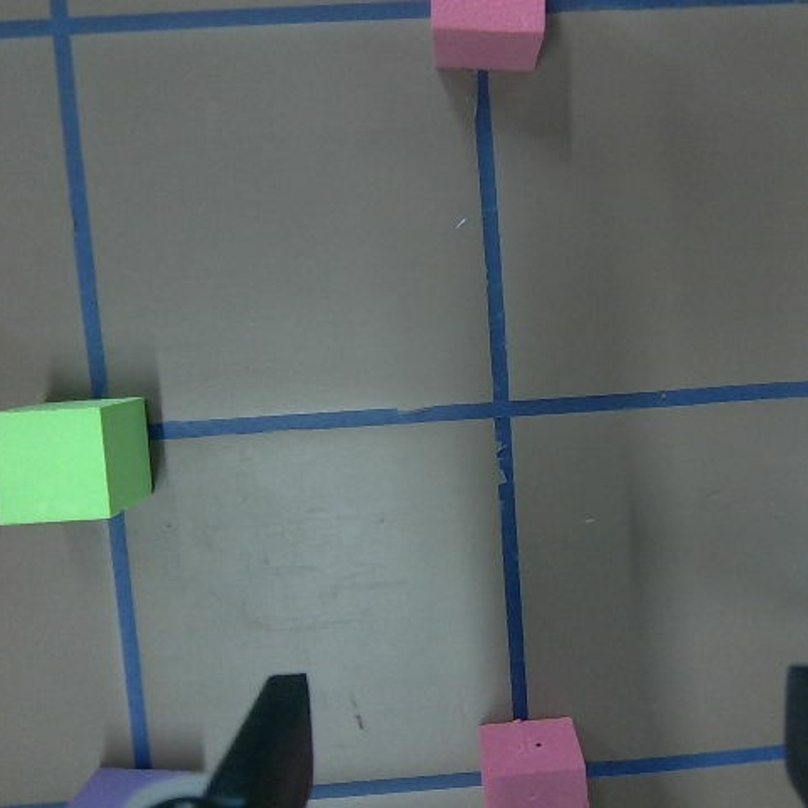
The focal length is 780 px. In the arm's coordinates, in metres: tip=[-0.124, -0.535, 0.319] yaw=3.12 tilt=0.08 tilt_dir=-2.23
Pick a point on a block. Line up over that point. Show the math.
Block: pixel (68, 462)
Going straight down, the gripper lands at: (483, 474)
Offset right in the picture ≈ -0.222 m
Offset up in the picture ≈ 0.021 m
Picture right, in the arm's axes = (cos(yaw), sin(yaw)) = (cos(3.12), sin(3.12)) = (-1.000, 0.022)
Picture up, in the arm's axes = (-sin(yaw), cos(yaw)) = (-0.022, -1.000)
Move = offset right * picture right + offset up * picture up = -0.222 * (-1.000, 0.022) + 0.021 * (-0.022, -1.000) = (0.222, -0.026) m
New position = tip + move = (-0.124, -0.535) + (0.222, -0.026) = (0.098, -0.561) m
Length of the move = sqrt(0.222^2 + (-0.026)^2) = 0.224 m
Lined up to begin with (within 0.02 m)? 0.224 >= 0.02, so no
